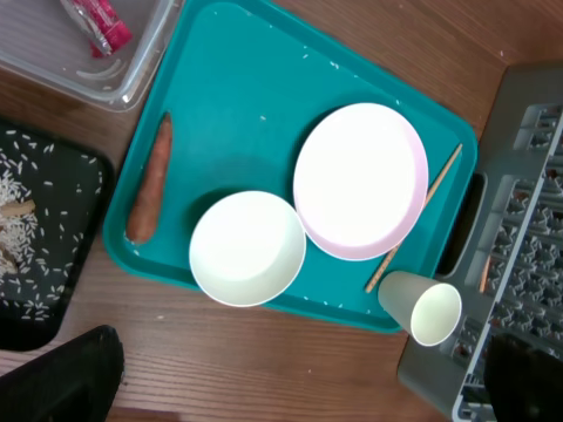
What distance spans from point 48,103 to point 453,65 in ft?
1.534

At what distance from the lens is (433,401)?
19.08 inches

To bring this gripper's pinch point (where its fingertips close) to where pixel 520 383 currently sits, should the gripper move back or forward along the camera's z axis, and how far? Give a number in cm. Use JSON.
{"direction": "back", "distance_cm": 1.8}

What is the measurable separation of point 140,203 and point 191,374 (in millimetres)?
209

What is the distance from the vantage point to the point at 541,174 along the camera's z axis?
1.462 feet

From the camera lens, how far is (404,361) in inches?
21.30

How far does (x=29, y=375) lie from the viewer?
6.9 centimetres

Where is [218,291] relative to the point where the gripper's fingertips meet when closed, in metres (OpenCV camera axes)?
(-0.068, 0.047, 0.293)

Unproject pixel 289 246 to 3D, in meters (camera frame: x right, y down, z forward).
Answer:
(0.009, 0.039, 0.413)

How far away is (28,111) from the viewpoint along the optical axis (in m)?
0.344

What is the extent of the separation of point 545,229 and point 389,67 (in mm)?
351

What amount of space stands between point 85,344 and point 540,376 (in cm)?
9.3

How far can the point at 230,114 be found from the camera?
0.399 meters

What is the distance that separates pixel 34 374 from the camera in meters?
0.070

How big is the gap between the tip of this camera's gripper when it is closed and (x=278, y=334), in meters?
0.392

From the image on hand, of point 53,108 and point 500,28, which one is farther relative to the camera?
point 500,28

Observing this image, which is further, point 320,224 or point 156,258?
point 320,224

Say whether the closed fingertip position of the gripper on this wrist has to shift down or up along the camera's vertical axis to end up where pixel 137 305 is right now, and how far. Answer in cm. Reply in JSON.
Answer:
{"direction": "down", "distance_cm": 6.4}

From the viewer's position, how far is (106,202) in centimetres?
36.9

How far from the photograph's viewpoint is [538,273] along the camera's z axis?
0.578 m

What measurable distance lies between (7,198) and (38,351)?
0.147m

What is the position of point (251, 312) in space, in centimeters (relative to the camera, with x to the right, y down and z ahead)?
(-3.4, 11.9, 45.1)

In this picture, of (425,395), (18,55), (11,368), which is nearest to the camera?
(18,55)

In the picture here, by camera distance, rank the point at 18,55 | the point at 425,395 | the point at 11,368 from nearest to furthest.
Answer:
the point at 18,55, the point at 11,368, the point at 425,395

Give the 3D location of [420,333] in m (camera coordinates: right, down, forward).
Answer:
(0.162, 0.143, 0.433)

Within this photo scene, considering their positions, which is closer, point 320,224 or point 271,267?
point 271,267

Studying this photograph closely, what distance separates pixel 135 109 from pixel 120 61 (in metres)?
0.043
